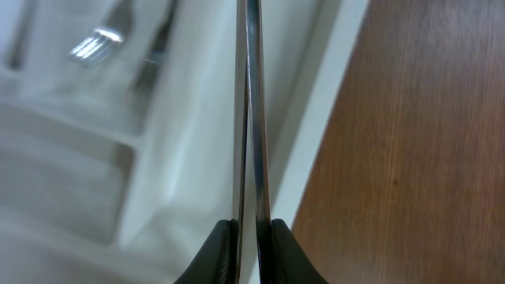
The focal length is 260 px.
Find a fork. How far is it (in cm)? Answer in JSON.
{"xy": [100, 44], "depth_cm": 21.6}
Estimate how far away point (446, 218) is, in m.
0.20
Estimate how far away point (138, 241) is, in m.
0.23
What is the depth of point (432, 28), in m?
0.19
